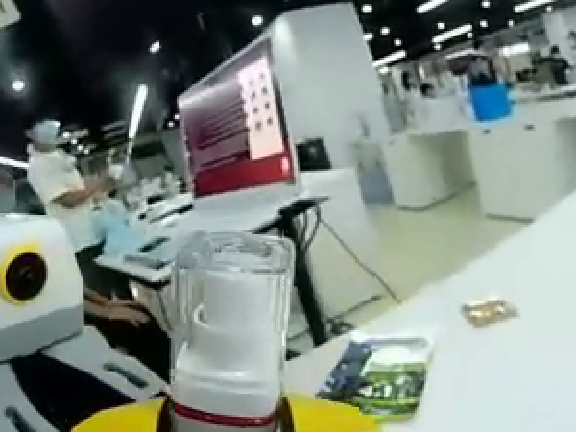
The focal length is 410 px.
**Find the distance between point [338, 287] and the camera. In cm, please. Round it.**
213

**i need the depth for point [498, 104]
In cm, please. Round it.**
271

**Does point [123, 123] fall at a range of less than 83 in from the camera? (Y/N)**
N

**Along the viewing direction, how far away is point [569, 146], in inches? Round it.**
86

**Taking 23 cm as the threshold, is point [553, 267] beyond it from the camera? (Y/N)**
Y

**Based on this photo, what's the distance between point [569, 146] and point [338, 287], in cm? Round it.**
180

